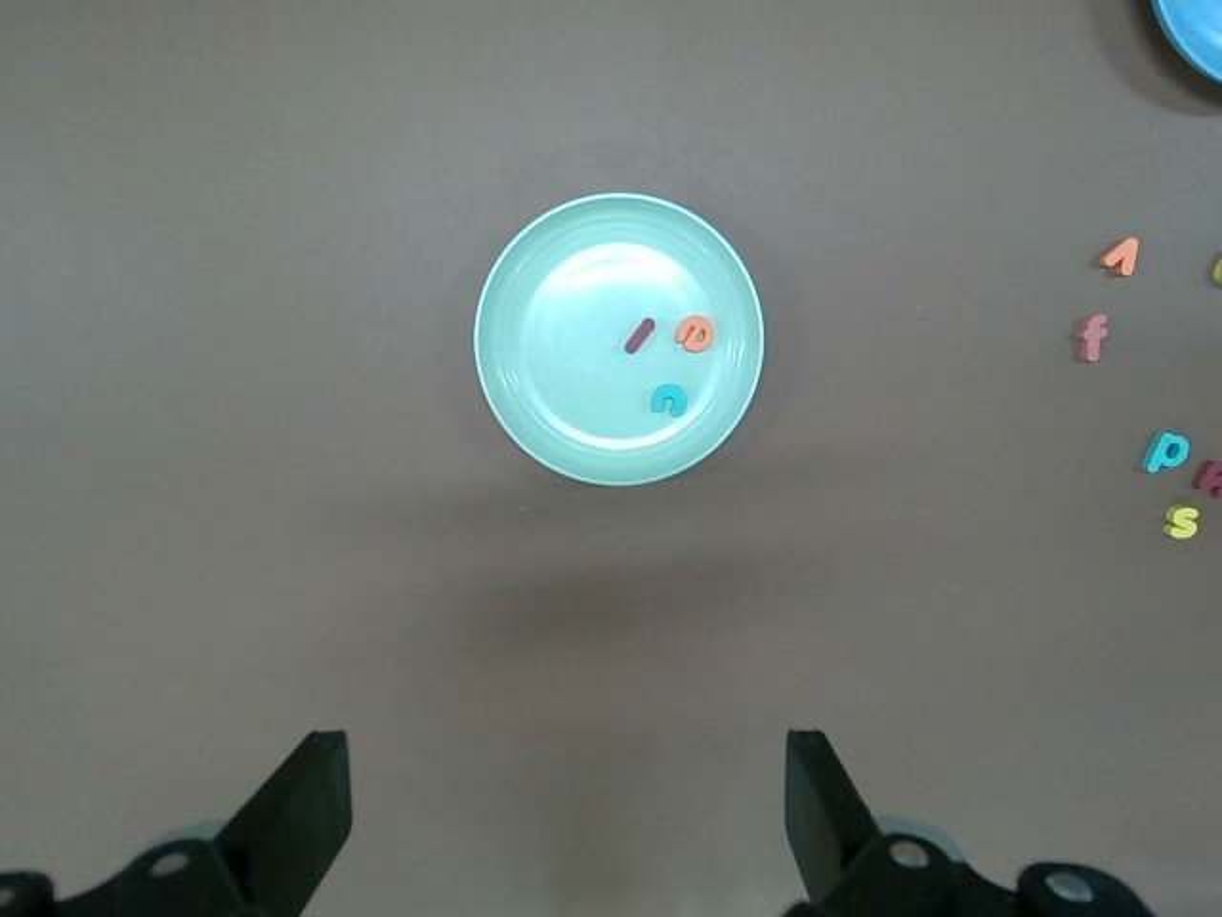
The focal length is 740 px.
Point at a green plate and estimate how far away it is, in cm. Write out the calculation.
Pixel: (526, 411)
Edge pixels: (619, 193), (619, 486)
Size in pixels = 486 - 193 = 293 px
True size ≈ 19.9 cm
Depth = focal length * true size / size in pixels = 740 * 19.9 / 293 = 50.3 cm
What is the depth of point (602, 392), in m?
0.531
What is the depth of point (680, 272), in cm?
51.6
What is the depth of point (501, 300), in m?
0.507
